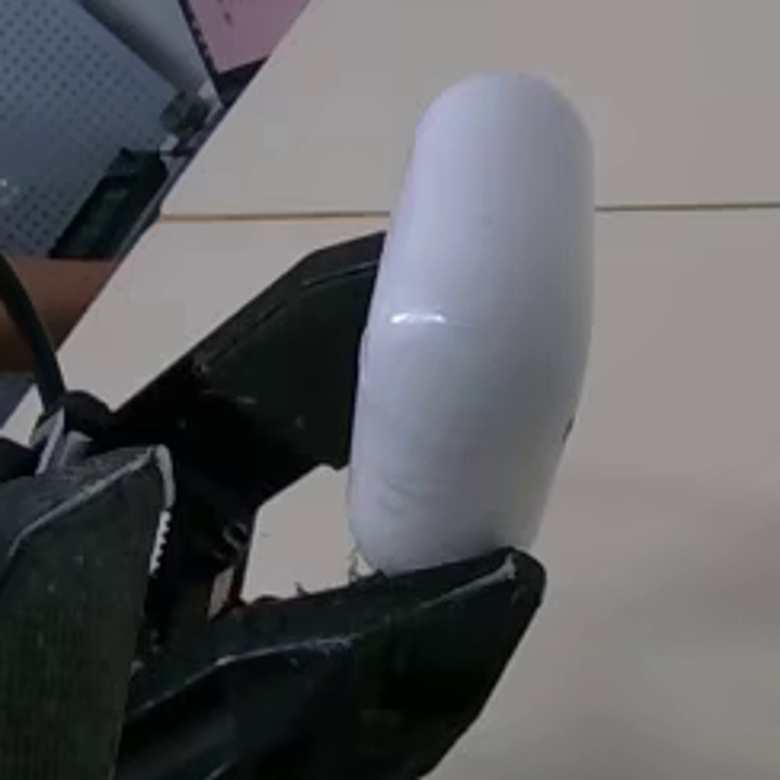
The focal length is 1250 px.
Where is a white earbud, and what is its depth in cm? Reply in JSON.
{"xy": [481, 305], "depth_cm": 11.6}
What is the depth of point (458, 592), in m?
0.118
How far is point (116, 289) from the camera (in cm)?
78.9
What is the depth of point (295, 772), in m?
0.122
